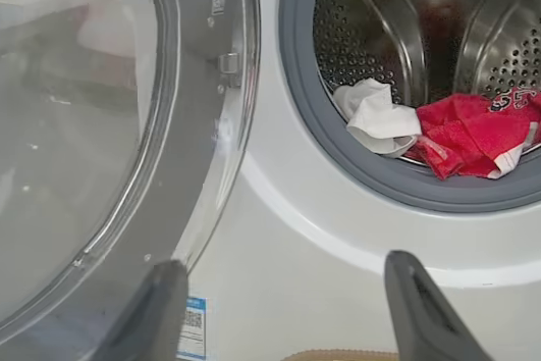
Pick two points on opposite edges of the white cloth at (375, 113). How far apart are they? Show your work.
Actual size ~ 8.9 cm
Edge pixels: (347, 85), (409, 147)
Apparent size = sqrt((409 - 347)**2 + (147 - 85)**2) = 88 px
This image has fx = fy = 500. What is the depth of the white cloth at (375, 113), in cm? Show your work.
Distance from the camera = focal length * actual size / apparent size = 500 * 8.9 / 88 = 50.6 cm
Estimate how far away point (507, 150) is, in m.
0.463
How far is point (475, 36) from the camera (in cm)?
65.8
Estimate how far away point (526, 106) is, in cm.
48.4
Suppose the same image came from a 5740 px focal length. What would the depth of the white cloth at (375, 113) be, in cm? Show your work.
Distance from the camera = focal length * actual size / apparent size = 5740 * 8.9 / 88 = 580.5 cm
